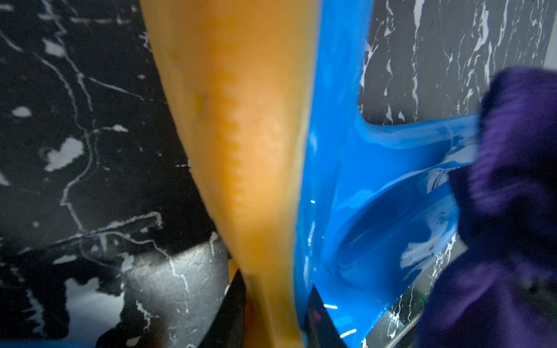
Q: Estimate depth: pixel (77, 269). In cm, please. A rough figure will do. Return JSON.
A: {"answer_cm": 9}
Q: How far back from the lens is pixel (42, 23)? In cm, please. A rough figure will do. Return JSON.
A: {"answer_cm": 7}
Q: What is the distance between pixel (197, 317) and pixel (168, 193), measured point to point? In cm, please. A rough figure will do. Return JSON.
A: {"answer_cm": 8}
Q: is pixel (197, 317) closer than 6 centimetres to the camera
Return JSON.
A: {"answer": false}
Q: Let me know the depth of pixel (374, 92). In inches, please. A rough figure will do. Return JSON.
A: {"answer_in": 6}
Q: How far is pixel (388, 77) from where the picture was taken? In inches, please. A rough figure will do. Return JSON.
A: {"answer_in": 6}
